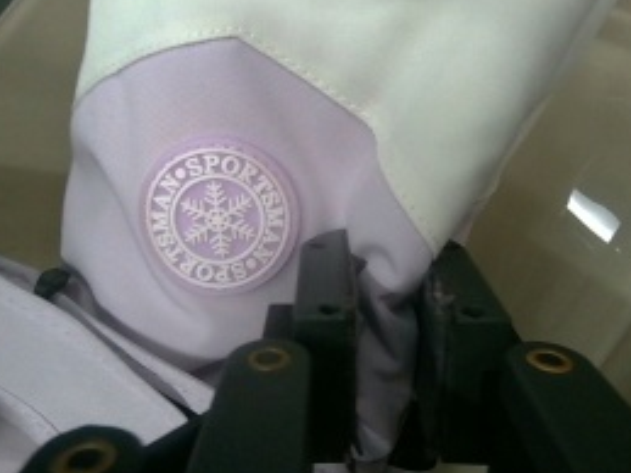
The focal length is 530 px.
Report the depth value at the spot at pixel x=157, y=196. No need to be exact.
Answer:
Approximately 4 in
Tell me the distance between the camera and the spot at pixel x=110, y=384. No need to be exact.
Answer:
Approximately 3 in
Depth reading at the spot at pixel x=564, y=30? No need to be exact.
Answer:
Approximately 3 in
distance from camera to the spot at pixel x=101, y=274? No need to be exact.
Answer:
Approximately 4 in
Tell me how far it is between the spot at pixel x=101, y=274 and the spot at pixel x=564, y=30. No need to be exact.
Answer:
Approximately 3 in
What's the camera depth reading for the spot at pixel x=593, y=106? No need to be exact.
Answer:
Approximately 6 in
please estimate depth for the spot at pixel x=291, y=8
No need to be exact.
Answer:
Approximately 3 in
